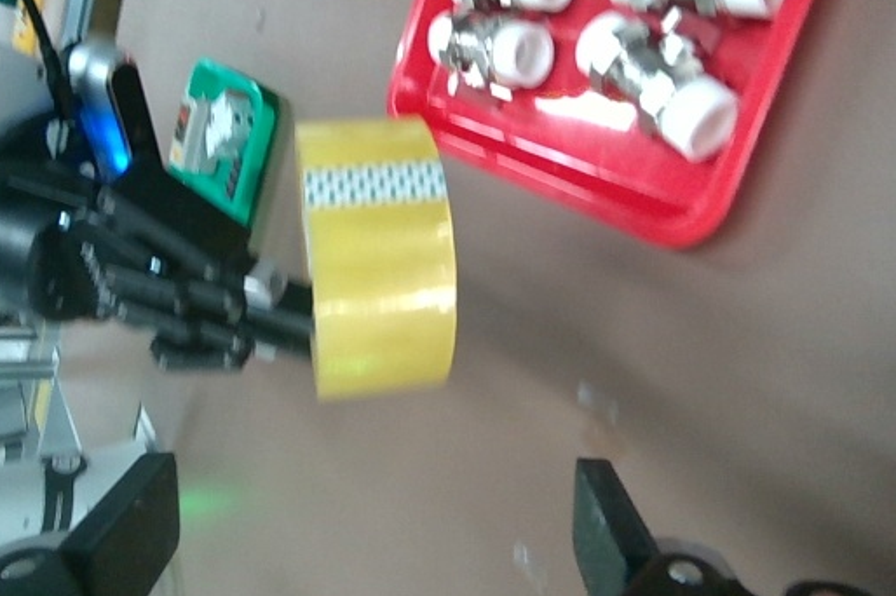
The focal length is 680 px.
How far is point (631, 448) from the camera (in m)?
0.415
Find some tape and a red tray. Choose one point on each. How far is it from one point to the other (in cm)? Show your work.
Tape: at (379, 232), depth ≈ 26.0 cm
Red tray: at (572, 147), depth ≈ 46.9 cm
Offset across the image ≈ 13.2 cm
Depth offset = 46.9 − 26.0 = 20.9 cm
Distance = √(offset across the image² + depth offset²) = √(13.2² + 20.9²) = 24.7 cm
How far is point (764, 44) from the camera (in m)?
0.368
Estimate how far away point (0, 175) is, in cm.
31.0
